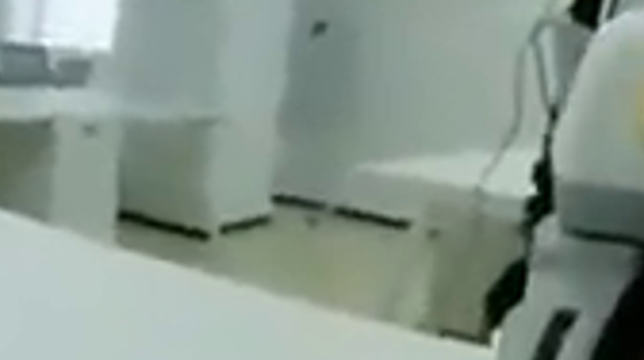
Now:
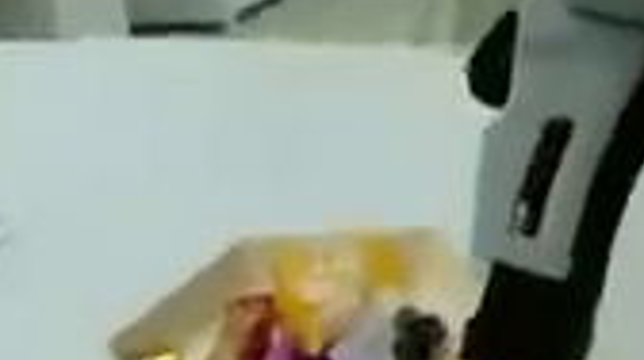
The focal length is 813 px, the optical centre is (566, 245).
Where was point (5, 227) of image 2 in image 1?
out of view
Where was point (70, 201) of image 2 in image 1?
out of view
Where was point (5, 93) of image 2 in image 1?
out of view
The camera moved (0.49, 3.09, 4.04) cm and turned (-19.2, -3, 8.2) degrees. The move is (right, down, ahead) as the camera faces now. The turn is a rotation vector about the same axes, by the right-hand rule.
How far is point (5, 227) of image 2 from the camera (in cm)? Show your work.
Same point in image 1: out of view, so can't triangulate
Depth by eye ≈ 51.4 cm
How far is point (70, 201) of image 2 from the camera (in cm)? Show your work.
Same point in image 1: out of view, so can't triangulate
Depth by eye ≈ 55.1 cm
